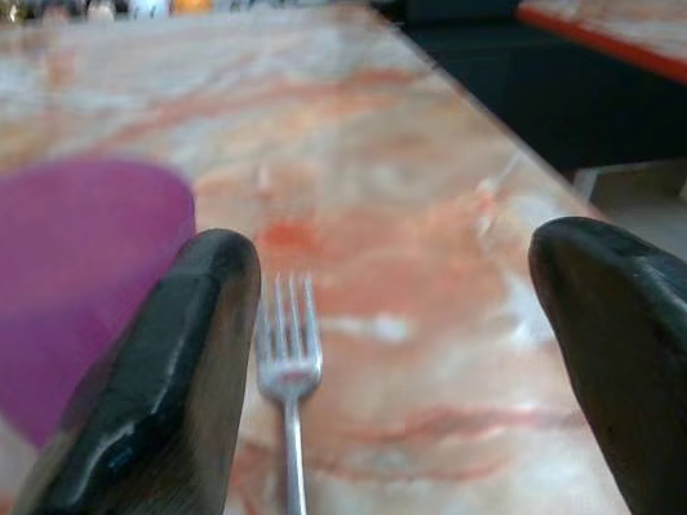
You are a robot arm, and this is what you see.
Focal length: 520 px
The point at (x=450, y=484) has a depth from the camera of 14.9 cm.
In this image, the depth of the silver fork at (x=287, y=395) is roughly 17.2 cm.
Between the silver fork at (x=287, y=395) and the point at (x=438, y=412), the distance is 5.0 cm.
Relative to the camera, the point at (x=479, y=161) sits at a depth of 31.5 cm.
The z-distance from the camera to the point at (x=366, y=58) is 50.6 cm.
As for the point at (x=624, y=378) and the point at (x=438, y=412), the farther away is the point at (x=438, y=412).
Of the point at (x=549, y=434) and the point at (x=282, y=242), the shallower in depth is the point at (x=549, y=434).
